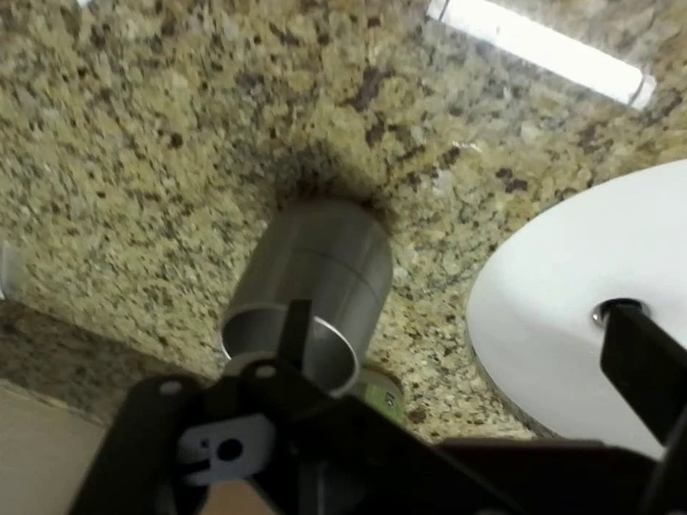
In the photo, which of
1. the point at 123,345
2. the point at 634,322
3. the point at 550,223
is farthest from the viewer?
the point at 123,345

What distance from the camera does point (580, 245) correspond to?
1.103 feet

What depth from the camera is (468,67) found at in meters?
0.278

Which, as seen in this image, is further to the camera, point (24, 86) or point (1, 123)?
point (1, 123)

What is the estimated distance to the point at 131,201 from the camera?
16.42 inches

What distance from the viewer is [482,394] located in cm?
45.1

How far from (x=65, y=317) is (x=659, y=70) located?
54.9cm

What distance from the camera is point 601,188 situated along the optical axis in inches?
11.87

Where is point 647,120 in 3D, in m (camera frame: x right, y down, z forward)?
(0.156, -0.070, 0.270)

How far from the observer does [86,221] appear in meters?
0.447

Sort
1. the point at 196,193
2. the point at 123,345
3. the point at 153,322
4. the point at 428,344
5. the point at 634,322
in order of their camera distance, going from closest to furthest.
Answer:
the point at 634,322 < the point at 196,193 < the point at 428,344 < the point at 153,322 < the point at 123,345

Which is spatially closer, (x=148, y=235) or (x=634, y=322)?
(x=634, y=322)

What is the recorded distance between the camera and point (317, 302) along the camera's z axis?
27.6cm

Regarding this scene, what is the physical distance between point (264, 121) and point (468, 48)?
5.17 inches

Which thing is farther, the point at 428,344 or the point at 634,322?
the point at 428,344

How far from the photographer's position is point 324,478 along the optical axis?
0.313ft

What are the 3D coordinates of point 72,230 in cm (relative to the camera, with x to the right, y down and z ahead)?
(-22.6, -2.3, 45.9)

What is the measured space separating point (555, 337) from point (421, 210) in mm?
161

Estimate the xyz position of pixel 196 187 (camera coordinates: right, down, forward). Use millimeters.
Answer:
(-105, -50, 388)

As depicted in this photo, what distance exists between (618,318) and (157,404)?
12.5 centimetres

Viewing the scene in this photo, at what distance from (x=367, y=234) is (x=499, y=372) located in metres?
0.206

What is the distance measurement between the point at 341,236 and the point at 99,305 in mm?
320

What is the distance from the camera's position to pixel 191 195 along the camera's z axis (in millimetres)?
395
